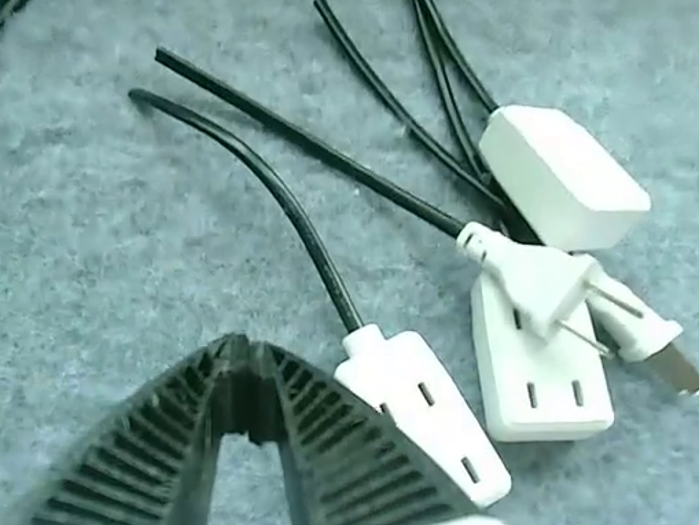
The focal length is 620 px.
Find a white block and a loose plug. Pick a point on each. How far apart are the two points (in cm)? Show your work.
White block: pixel (562, 176), depth ≈ 18.2 cm
Loose plug: pixel (539, 275), depth ≈ 17.1 cm
Offset in the image plane ≈ 3.0 cm
Depth offset = 18.2 − 17.1 = 1.1 cm
Distance = √(offset in the image plane² + depth offset²) = √(3.0² + 1.1²) = 3.2 cm
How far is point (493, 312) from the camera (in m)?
0.18
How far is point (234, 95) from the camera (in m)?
0.23
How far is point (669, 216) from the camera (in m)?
0.21
